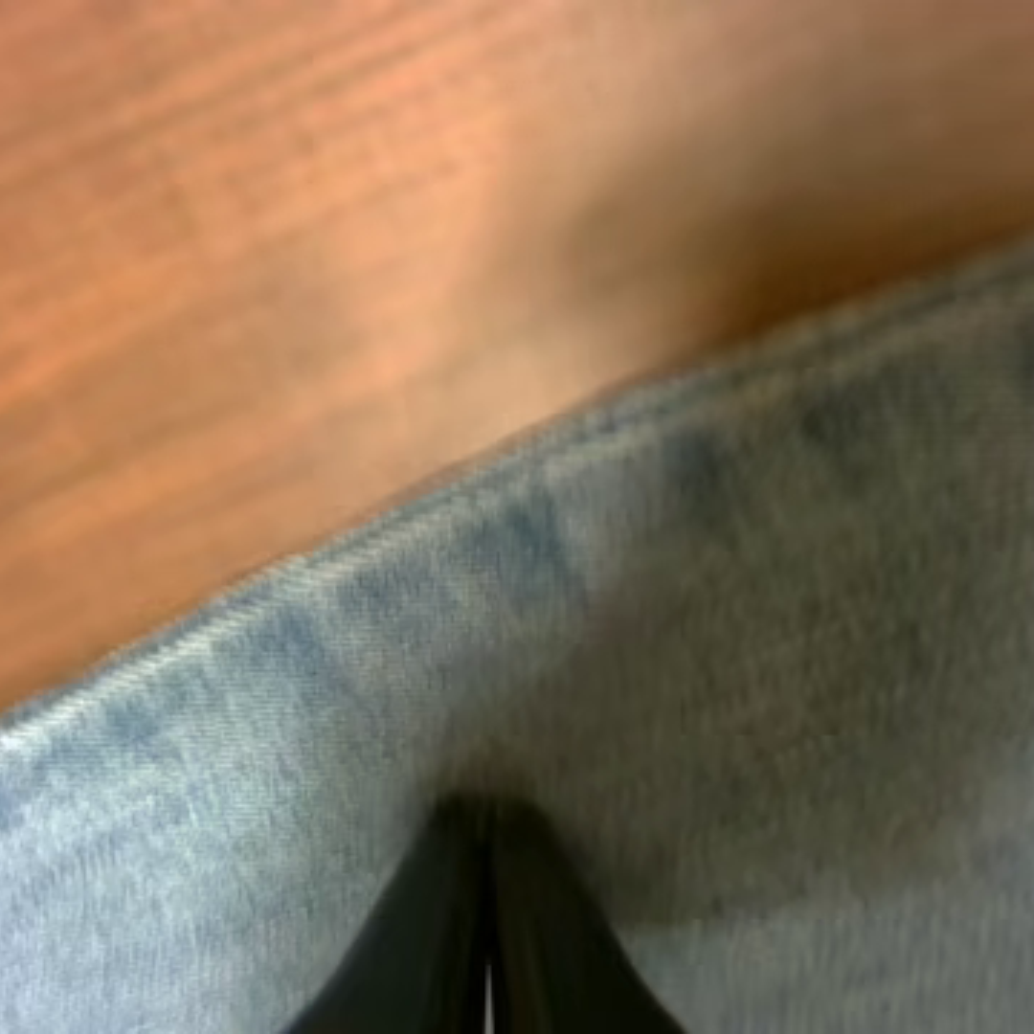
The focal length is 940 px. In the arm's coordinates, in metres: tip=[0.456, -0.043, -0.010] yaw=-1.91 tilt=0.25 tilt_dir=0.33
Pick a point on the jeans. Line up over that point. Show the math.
Jeans: at (914, 621)
Going straight down, the gripper lands at: (487, 850)
Offset right in the picture ≈ 0.038 m
Offset up in the picture ≈ 0.027 m
Picture right, in the arm's axes = (cos(yaw), sin(yaw)) = (cos(-1.91), sin(-1.91)) = (-0.333, -0.943)
Picture up, in the arm's axes = (-sin(yaw), cos(yaw)) = (0.943, -0.333)
Move = offset right × picture right + offset up × picture up = 0.038 × (-0.333, -0.943) + 0.027 × (0.943, -0.333) = (0.013, -0.045) m
Goal = tip + move = (0.456, -0.043) + (0.013, -0.045) = (0.469, -0.088) m
Distance to move = √(0.013² + (-0.045)²) = 0.047 m
Lined up before moving (within 0.02 m)? 0.047 ≥ 0.02, so no
